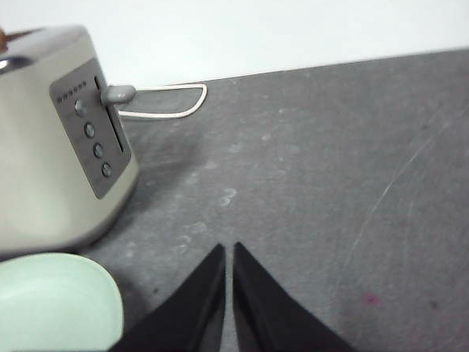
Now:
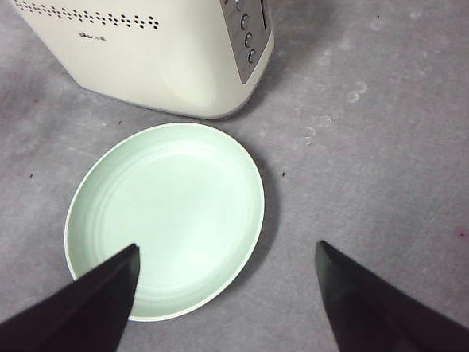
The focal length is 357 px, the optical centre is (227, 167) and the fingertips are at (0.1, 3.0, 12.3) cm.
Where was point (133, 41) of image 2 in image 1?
out of view
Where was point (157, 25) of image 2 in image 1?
out of view
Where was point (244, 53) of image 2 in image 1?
[94, 164]
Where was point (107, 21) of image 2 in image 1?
out of view
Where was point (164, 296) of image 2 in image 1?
out of view
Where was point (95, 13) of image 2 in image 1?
out of view
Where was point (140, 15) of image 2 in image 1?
out of view
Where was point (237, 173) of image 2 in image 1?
[93, 299]
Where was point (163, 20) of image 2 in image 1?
out of view
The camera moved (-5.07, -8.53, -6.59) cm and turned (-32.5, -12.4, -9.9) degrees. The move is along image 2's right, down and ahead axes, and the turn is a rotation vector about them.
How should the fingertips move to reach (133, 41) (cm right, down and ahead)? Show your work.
In image 1: out of view, so can't triangulate
Estimated depth ≈ 31.8 cm
Right of the camera = (x − centre x) × depth / focal length = (133 − 227) × 31.8 / 357 = -8.4 cm
Down from the camera = (y − centre y) × depth / focal length = (41 − 167) × 31.8 / 357 = -11.2 cm
Offset = (right, down, depth) − fingertips = (-8.4, -11.2, 31.8) − (0.1, 3.0, 12.3) = (-8.5, -14.2, 19.5) cm
Between the fingers? no
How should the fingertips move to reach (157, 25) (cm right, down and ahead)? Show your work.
In image 1: out of view, so can't triangulate
Estimated depth ≈ 28.8 cm
Right of the camera = (x − centre x) × depth / focal length = (157 − 227) × 28.8 / 357 = -5.6 cm
Down from the camera = (y − centre y) × depth / focal length = (25 − 167) × 28.8 / 357 = -11.5 cm
Offset = (right, down, depth) − fingertips = (-5.6, -11.5, 28.8) − (0.1, 3.0, 12.3) = (-5.7, -14.5, 16.5) cm
Between the fingers? no
